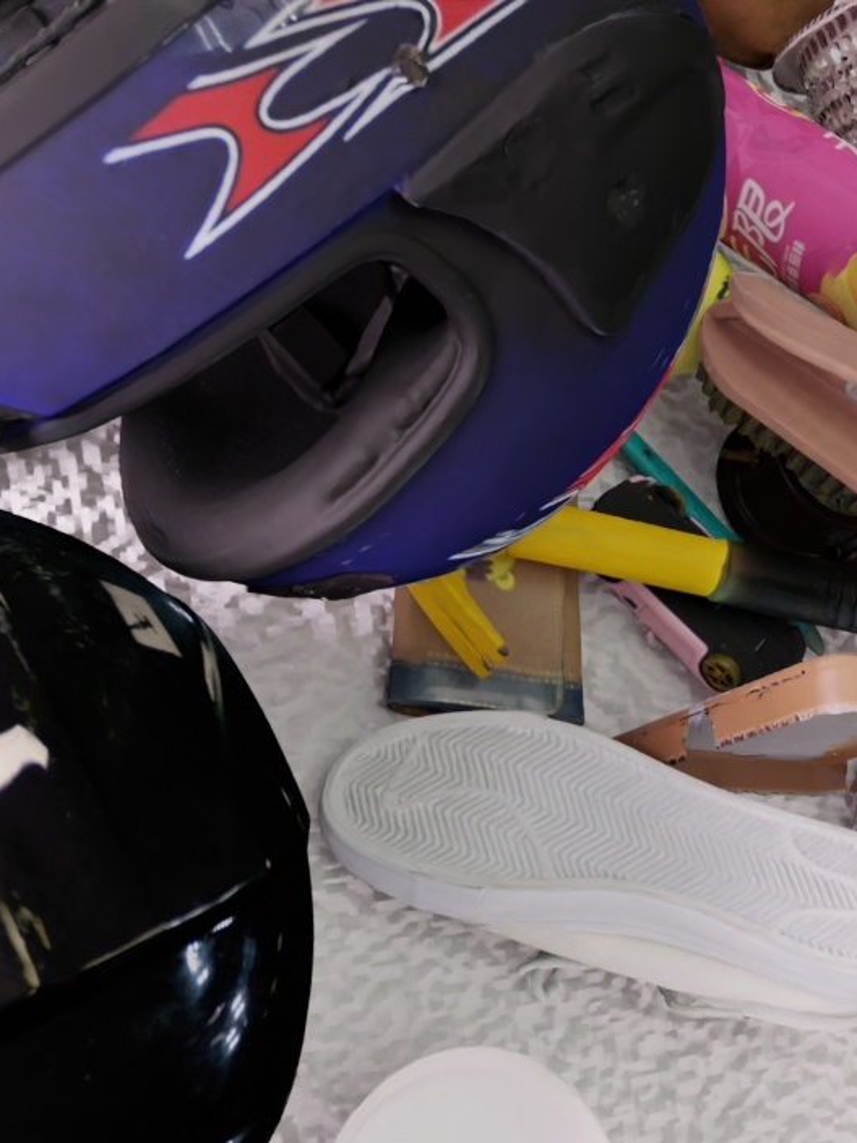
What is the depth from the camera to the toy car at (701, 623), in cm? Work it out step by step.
Edges: (601, 494), (765, 676)
Actual size across the view ≈ 11.2 cm
Apparent size = √((765 − 601)² + (676 − 494)²) = 245 px
Focal length ≈ 1490 px
Distance = focal length × actual size / apparent size = 1490 × 11.2 / 245 = 68.1 cm
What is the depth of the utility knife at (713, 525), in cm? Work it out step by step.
Edges: (627, 442), (826, 645)
Actual size across the view ≈ 13.5 cm
Apparent size = √((826 − 627)² + (645 − 442)²) = 284 px
Distance = focal length × actual size / apparent size = 1490 × 13.5 / 284 = 70.8 cm
